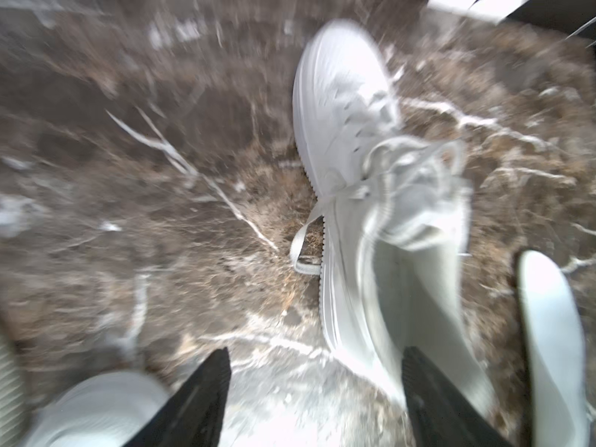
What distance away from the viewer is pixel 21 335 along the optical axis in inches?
7.22

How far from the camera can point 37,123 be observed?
7.85 inches

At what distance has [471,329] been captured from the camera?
0.868 feet

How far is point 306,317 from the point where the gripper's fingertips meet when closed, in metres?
0.13

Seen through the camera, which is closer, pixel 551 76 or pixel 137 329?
pixel 137 329

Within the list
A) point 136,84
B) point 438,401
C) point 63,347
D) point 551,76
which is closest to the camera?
point 438,401

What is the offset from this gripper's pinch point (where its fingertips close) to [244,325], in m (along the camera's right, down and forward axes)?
(-0.050, 0.032, 0.118)

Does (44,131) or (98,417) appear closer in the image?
(98,417)

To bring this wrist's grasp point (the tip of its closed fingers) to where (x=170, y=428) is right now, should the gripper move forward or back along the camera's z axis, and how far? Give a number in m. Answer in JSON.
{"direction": "back", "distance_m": 0.032}

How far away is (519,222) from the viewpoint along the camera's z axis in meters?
0.30

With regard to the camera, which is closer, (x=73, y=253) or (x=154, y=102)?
(x=73, y=253)

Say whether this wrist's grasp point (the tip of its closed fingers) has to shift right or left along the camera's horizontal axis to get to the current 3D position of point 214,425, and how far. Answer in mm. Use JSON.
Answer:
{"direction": "left", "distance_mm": 33}

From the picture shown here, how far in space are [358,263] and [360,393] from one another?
0.16 m

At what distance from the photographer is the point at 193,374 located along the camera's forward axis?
0.271 feet

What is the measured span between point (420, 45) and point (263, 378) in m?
0.38

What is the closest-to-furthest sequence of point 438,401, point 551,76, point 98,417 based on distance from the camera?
point 438,401 → point 98,417 → point 551,76

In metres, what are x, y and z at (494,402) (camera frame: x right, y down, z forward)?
(0.209, 0.179, 0.260)

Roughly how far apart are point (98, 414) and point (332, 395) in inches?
6.52

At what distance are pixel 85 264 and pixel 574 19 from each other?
0.66m

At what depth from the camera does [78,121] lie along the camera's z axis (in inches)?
8.08

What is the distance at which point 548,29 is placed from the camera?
13.90 inches

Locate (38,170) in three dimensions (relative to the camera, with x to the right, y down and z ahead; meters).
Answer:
(-0.192, -0.037, 0.196)

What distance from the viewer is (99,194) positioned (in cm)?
20.3

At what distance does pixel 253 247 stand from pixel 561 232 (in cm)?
39.5

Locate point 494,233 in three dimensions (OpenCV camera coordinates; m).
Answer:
(0.235, 0.011, 0.286)

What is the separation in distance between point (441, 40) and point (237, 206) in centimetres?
31.9

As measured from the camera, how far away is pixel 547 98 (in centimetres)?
33.4
